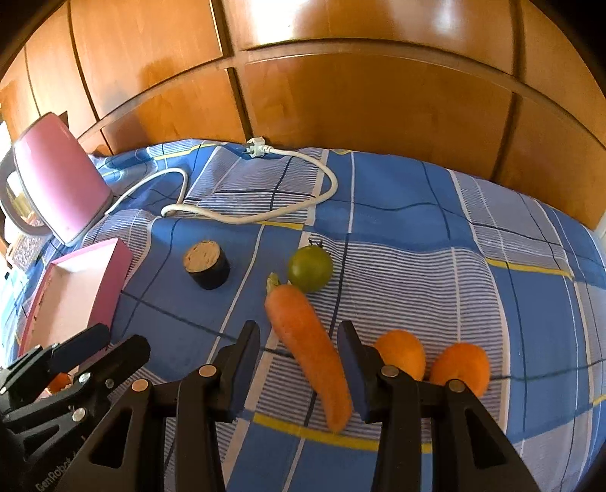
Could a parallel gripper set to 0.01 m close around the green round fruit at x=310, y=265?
no
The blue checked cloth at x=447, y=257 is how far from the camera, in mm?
165
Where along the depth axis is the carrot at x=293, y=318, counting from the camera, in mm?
135
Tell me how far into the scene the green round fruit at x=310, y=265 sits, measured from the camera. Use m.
0.155
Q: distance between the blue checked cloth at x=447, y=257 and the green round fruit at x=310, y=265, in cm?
11.5
